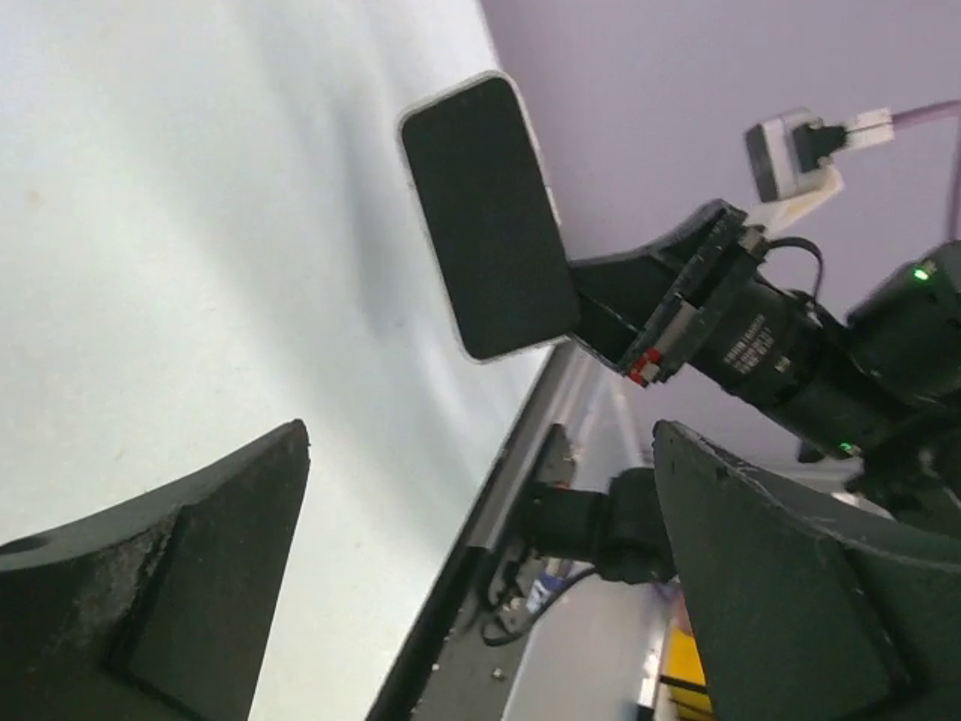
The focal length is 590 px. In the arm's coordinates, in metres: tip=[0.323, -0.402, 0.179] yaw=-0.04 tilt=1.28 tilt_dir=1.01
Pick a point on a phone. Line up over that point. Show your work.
Phone: at (469, 141)
Spot straight below the gripper: (128, 432)
Error right in the image ~ 0.124 m
Error up in the image ~ 0.153 m
Image right, in the arm's axes = (cos(yaw), sin(yaw)) = (cos(-0.04), sin(-0.04)) = (0.999, -0.040)
Image up, in the arm's axes = (-sin(yaw), cos(yaw)) = (0.040, 0.999)
Move = error right * image right + error up * image up = 0.124 * (0.999, -0.040) + 0.153 * (0.040, 0.999) = (0.130, 0.148) m
Goal = tip + move = (0.323, -0.402) + (0.130, 0.148) = (0.453, -0.254) m
Length of the move = sqrt(0.130**2 + 0.148**2) = 0.197 m
Already lined up (within 0.02 m)? 0.197 >= 0.02, so no
